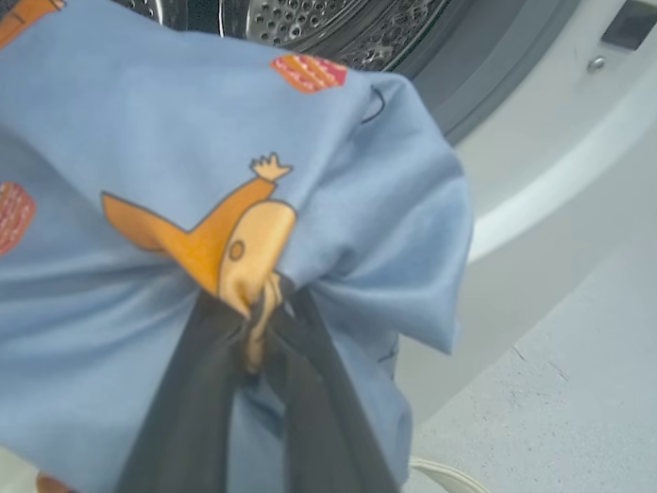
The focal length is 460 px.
Question: What's the camera depth reading for point (69,323)?
1: 37 mm 2: 91 mm 3: 142 mm 4: 58 mm
Answer: 2: 91 mm

Question: What's the camera depth reading for point (277,224)?
1: 84 mm 2: 174 mm
Answer: 1: 84 mm

Question: What's the camera depth reading for point (579,419)?
1: 1378 mm 2: 2699 mm 3: 703 mm
Answer: 3: 703 mm

Question: What's the camera depth reading for point (461,247)?
1: 742 mm 2: 102 mm 3: 383 mm 4: 198 mm
Answer: 2: 102 mm

Question: What's the camera depth reading for point (469,307)?
1: 379 mm 2: 1410 mm 3: 196 mm 4: 731 mm
Answer: 1: 379 mm

